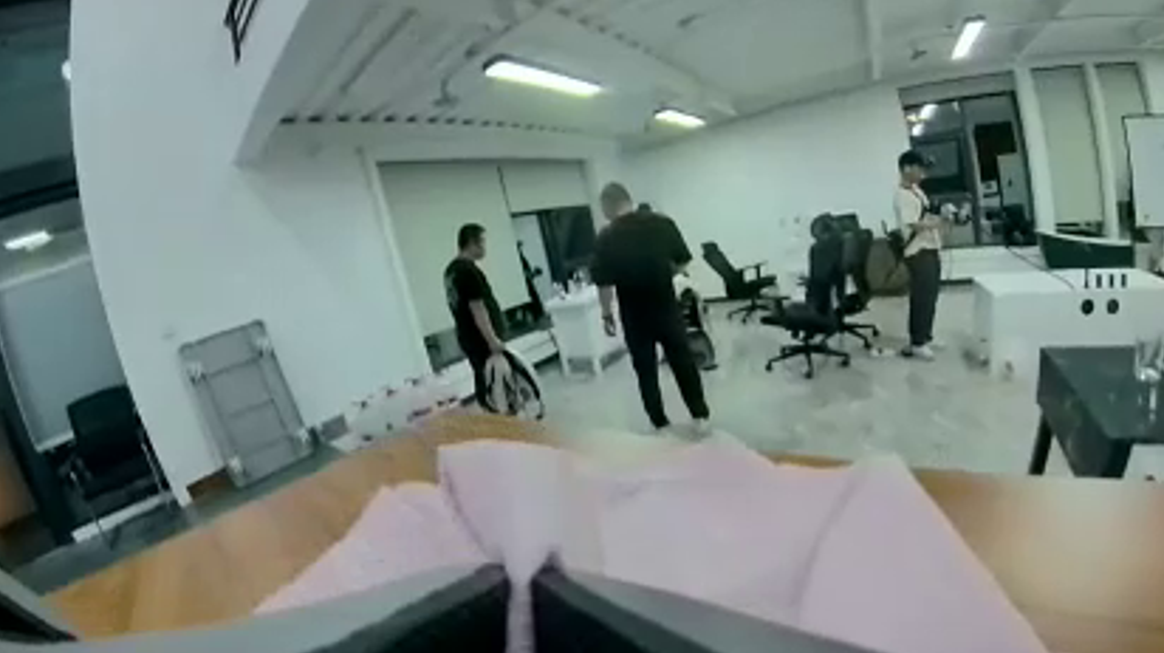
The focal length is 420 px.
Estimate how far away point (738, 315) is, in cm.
497.6
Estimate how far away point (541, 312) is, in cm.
541.8
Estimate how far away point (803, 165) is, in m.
4.521
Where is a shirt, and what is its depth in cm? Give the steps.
Position in the image: (642, 250)
Edge pixels: (642, 213), (642, 312)
Size in pixels = 312 - 213 = 99 px
Actual size ≈ 58.8 cm
Depth = focal length × actual size / size in pixels = 420 × 58.8 / 99 = 249.5 cm
